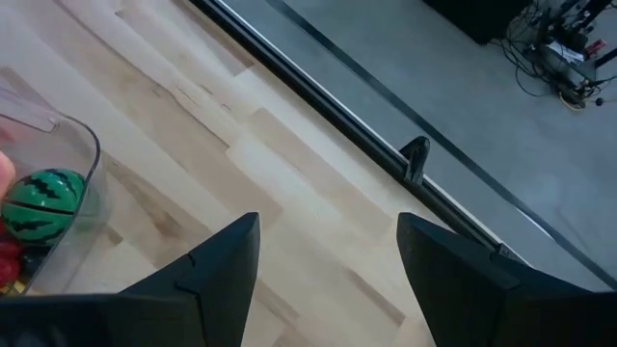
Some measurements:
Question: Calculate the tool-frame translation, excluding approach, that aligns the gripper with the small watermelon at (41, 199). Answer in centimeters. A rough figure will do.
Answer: left 21 / down 5

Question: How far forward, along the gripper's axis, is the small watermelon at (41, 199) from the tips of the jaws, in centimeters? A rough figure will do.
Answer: 11

